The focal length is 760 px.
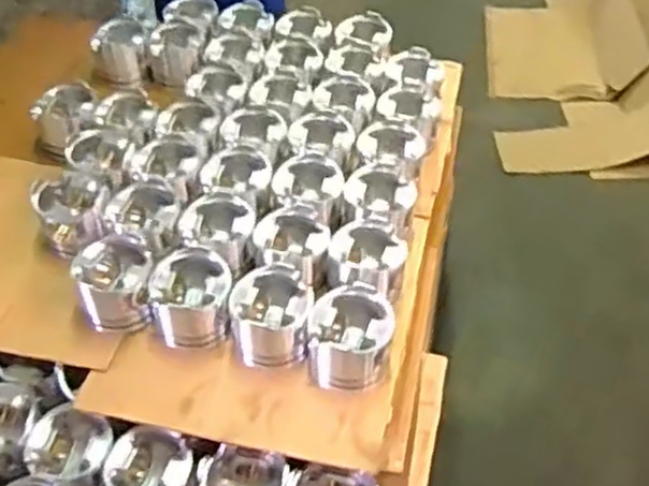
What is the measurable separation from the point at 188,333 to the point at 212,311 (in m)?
0.051

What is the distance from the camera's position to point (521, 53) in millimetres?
2456

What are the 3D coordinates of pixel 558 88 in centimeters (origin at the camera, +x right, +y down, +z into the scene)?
(72.3, -47.8, 238.4)

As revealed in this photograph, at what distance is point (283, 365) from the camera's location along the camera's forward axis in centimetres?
106.1

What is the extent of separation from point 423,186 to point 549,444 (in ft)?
2.195

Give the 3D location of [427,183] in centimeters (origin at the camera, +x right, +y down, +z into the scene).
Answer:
(18.0, -10.3, 134.4)

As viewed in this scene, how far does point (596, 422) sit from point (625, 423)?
0.058 m

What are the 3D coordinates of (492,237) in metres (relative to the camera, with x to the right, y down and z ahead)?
(0.467, -0.014, 2.119)

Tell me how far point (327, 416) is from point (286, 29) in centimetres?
85.4

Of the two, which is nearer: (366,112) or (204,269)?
(204,269)

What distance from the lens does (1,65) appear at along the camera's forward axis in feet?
5.424

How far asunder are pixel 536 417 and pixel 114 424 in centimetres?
98.7

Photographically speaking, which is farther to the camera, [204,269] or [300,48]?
[300,48]

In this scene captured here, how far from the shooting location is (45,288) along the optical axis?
3.867 ft

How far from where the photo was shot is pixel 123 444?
1.008 meters

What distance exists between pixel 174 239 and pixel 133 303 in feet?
0.408

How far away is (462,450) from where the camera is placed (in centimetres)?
164.4

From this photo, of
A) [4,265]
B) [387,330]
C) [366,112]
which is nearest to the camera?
[387,330]

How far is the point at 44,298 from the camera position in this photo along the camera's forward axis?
1166 mm

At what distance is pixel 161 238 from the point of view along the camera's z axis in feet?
3.736

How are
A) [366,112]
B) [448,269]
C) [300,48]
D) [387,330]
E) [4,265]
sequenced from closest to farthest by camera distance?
[387,330] → [4,265] → [366,112] → [300,48] → [448,269]

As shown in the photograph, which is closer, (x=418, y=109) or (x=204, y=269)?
(x=204, y=269)

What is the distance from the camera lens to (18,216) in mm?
1262
